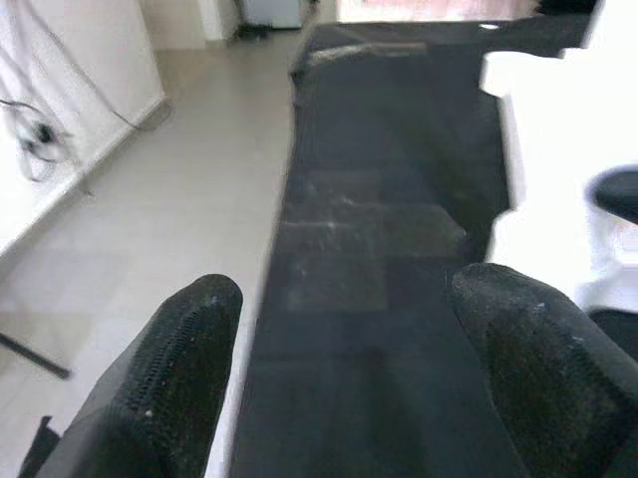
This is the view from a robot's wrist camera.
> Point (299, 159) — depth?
37.9 cm, roughly.
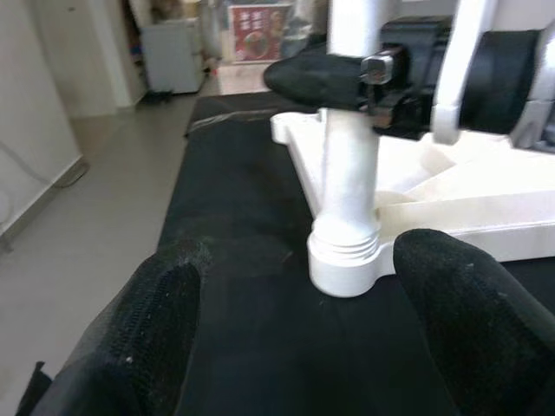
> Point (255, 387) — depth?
22.6 cm, roughly.
